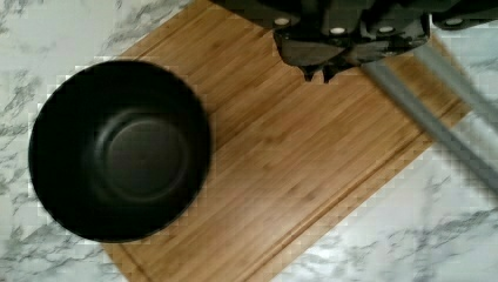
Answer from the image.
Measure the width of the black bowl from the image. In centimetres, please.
16.3
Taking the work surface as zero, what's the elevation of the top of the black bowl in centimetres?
8.2
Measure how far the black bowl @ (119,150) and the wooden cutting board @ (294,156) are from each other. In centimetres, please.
18.9
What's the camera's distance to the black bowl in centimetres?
39.3
